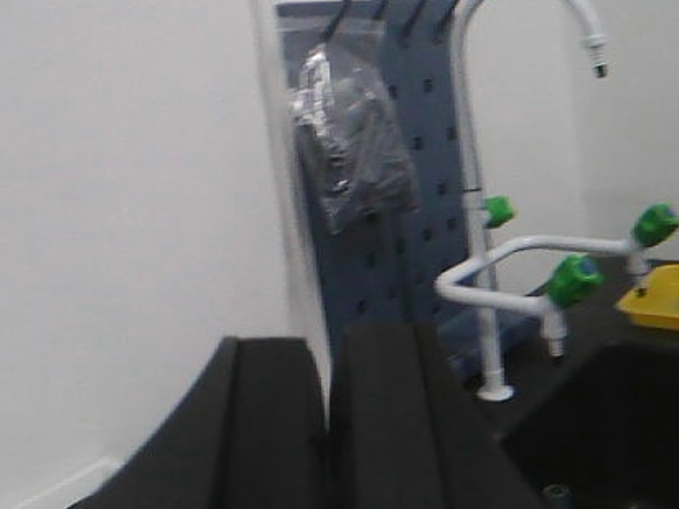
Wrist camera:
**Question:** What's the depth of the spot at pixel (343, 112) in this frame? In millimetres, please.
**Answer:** The spot at pixel (343, 112) has a depth from the camera of 985 millimetres.

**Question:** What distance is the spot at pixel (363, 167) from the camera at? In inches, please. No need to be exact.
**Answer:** The spot at pixel (363, 167) appears at a camera distance of 38 inches.

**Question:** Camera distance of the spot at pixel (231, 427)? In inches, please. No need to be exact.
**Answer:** In camera coordinates, the spot at pixel (231, 427) has a depth of 4 inches.

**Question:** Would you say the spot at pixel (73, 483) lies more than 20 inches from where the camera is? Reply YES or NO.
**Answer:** YES.

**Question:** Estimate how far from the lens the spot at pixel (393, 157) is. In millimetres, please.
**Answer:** The camera sees the spot at pixel (393, 157) at a depth of 1025 millimetres.

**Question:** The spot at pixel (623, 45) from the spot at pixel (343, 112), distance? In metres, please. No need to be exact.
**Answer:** The direct distance between the spot at pixel (623, 45) and the spot at pixel (343, 112) works out to 0.78 metres.

